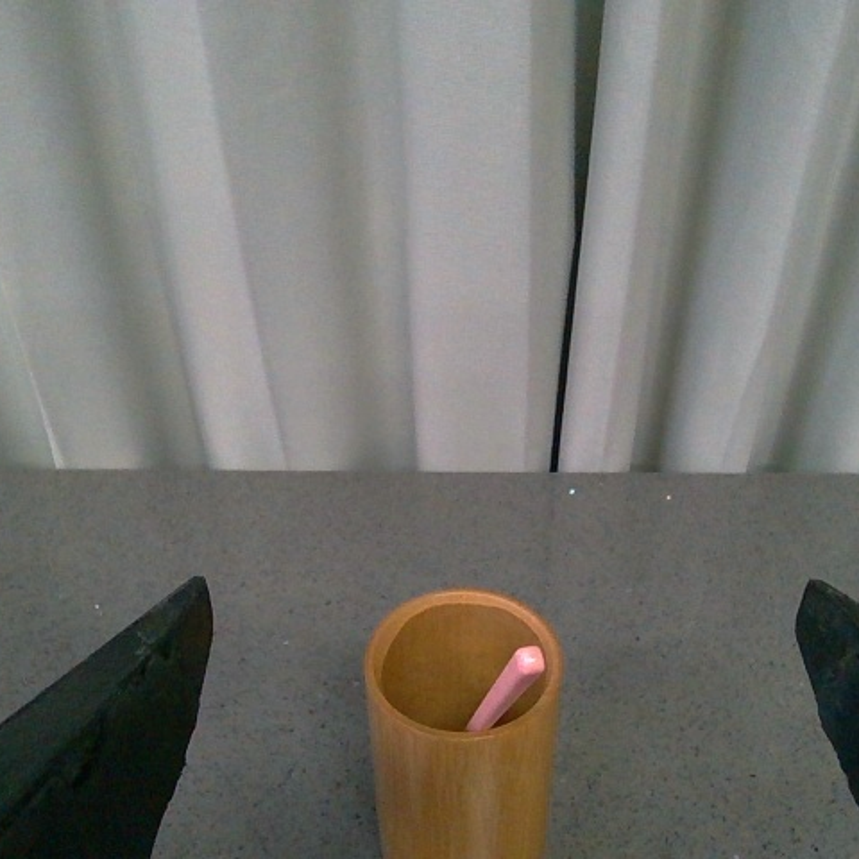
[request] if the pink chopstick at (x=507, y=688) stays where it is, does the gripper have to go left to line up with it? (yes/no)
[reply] No
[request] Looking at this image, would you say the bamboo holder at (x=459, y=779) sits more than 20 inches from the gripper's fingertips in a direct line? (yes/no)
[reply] No
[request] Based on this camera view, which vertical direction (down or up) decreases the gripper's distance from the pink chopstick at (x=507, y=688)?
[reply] down
